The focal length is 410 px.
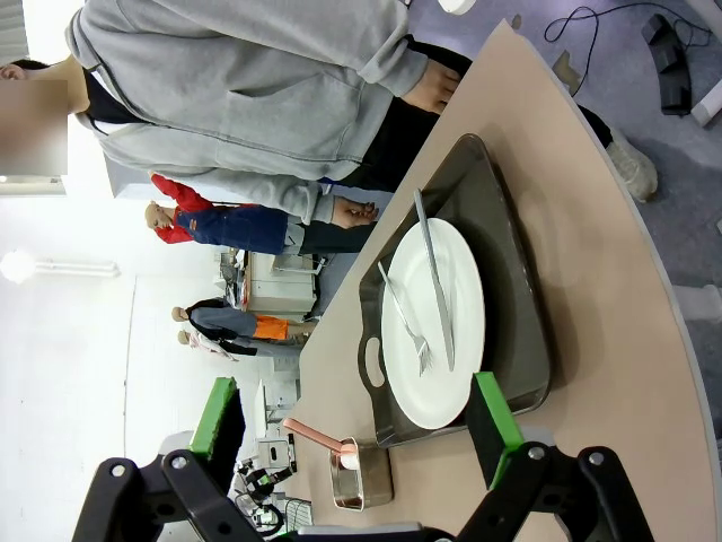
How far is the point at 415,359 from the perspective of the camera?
533mm

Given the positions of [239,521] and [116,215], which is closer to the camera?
[239,521]

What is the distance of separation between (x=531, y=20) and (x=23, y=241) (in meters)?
5.84

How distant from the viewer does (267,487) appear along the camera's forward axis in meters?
1.14

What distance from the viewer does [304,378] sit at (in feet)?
4.15

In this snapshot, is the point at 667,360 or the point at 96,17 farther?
the point at 96,17

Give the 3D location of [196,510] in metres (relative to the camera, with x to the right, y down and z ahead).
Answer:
(-0.034, 0.048, 0.071)

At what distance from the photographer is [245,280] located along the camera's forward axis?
175.55 inches

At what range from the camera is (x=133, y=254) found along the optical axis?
15.942 ft

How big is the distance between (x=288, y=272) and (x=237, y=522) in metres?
4.72

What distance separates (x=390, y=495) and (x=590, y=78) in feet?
4.57

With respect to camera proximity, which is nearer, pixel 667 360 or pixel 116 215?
pixel 667 360

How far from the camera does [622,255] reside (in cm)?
26.0

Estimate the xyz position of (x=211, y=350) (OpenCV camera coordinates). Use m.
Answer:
(-1.887, 0.908, 4.846)

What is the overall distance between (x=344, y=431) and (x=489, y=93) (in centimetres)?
71.9

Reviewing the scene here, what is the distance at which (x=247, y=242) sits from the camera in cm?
244.6

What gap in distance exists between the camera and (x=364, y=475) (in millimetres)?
585

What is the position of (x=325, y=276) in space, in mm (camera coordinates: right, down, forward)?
(-422, -21, 4686)

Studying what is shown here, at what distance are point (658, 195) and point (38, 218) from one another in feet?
19.31

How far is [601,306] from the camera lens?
276mm

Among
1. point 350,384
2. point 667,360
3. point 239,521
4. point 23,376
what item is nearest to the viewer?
point 239,521

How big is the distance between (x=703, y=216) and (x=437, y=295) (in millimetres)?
906

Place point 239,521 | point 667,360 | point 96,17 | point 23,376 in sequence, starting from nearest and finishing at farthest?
1. point 239,521
2. point 667,360
3. point 96,17
4. point 23,376
